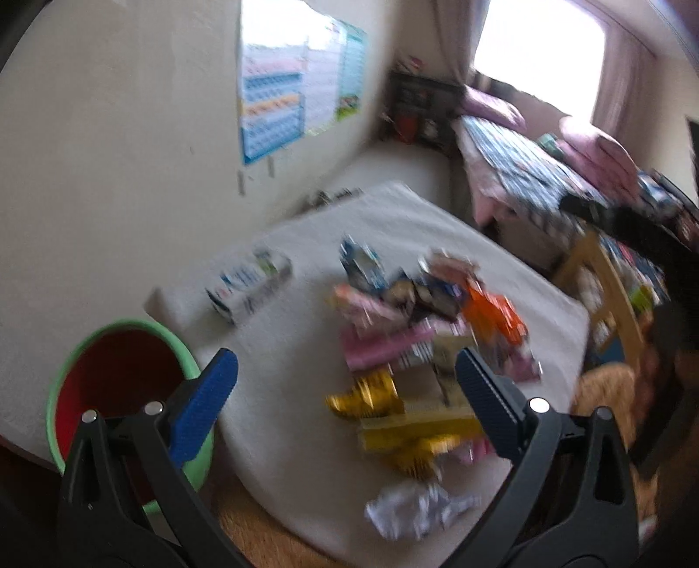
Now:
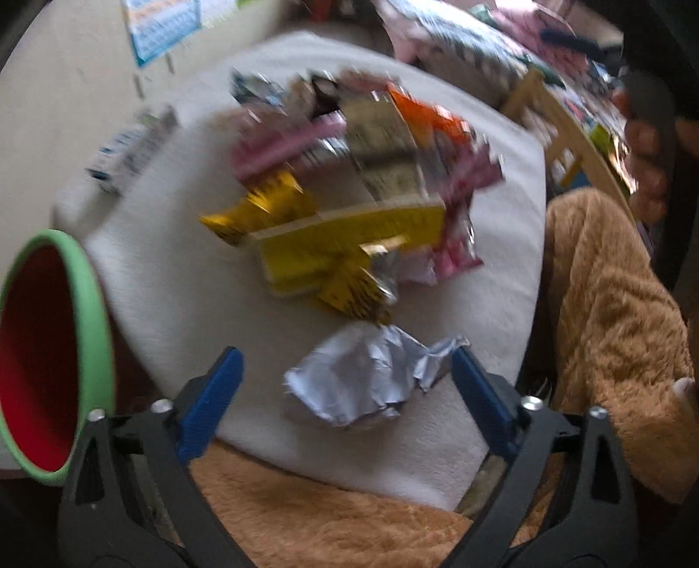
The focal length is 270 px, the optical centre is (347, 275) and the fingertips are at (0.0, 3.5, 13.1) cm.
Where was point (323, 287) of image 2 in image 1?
[396, 455]
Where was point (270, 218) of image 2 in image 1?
[372, 410]
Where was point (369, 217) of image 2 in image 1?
[439, 422]
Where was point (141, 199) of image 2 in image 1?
[254, 338]
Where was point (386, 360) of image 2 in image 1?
[427, 510]
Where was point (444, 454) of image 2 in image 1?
out of view
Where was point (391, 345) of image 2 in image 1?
[433, 502]
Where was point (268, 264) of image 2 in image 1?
[365, 440]
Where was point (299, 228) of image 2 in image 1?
[392, 426]
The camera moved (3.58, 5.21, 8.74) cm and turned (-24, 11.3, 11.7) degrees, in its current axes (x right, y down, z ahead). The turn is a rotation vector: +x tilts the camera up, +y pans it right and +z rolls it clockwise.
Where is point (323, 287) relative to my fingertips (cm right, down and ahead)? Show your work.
Match in image 1: (396, 455)
Lens distortion: too large to triangulate
Estimated depth: about 17.3 cm
Right of the camera = (x - centre x) * depth / focal length = (323 - 347) * 17.3 / 270 = -1.5 cm
Down from the camera = (y - centre y) * depth / focal length = (287 - 275) * 17.3 / 270 = 0.8 cm
Offset = (right, down, depth) - fingertips = (-1.5, 0.8, 17.3) - (0.0, 3.5, 13.1) = (-1.5, -2.7, 4.2) cm
Would closing now pinch that exact spot? no
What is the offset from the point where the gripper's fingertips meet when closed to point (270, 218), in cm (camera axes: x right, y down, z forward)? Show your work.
Match in image 1: (372, 410)
Lens distortion: too large to triangulate
Estimated depth: about 15.2 cm
Right of the camera: about -4.5 cm
Down from the camera: about -3.4 cm
Offset = (right, down, depth) - fingertips = (-4.5, -3.4, 15.2) - (0.0, 3.5, 13.1) = (-4.5, -6.9, 2.1) cm
Would closing now pinch that exact spot? no
